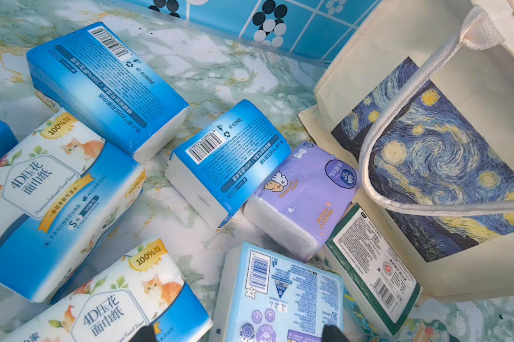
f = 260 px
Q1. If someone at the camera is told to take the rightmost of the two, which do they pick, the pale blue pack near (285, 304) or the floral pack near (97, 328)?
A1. the pale blue pack

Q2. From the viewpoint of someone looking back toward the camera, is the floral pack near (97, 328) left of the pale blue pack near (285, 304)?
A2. no

